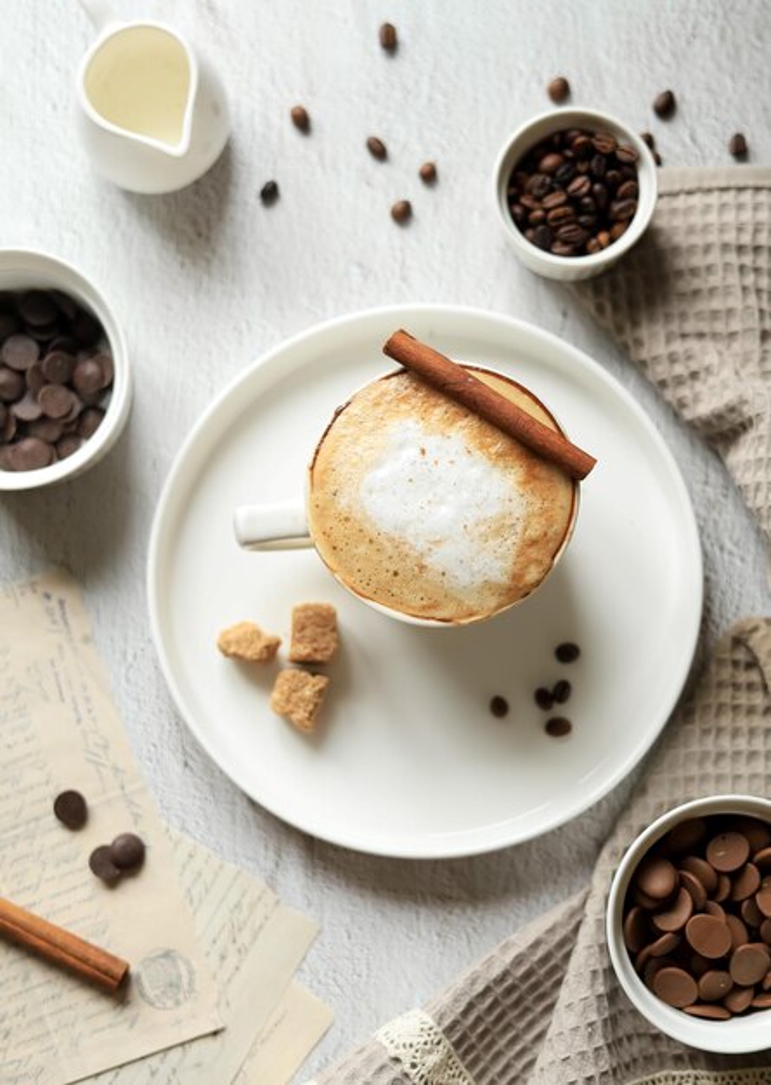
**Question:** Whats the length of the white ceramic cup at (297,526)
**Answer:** 11.6 cm

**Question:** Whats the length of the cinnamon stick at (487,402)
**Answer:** 7.9 cm

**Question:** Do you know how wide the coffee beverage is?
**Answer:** 8.7 cm

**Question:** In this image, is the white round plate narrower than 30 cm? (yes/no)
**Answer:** Yes

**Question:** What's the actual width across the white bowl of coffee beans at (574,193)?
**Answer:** 5.8 cm

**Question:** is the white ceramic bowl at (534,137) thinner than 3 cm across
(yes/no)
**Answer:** No

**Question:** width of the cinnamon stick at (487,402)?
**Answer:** 1.0 cm

